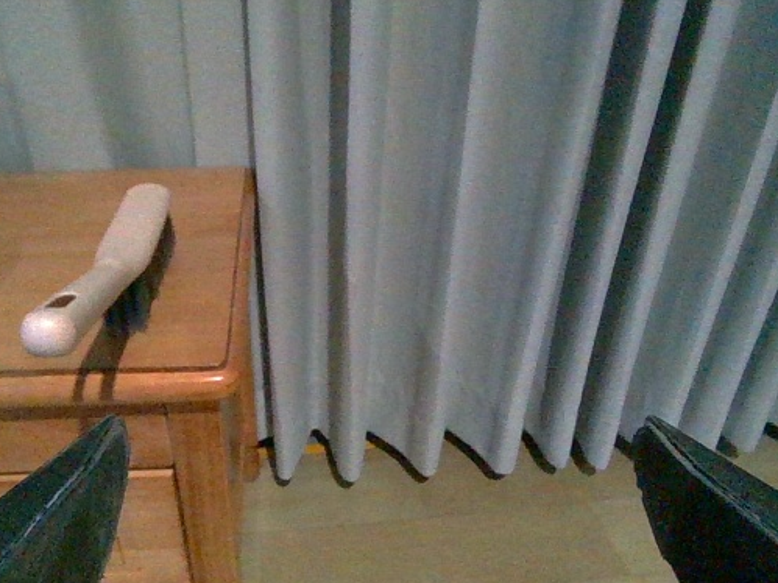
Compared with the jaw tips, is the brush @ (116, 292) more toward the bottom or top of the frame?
top
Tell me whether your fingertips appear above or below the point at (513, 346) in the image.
below
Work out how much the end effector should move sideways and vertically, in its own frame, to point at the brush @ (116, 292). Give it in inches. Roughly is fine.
left by 6 inches, down by 5 inches
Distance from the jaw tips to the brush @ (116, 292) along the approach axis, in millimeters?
266 millimeters
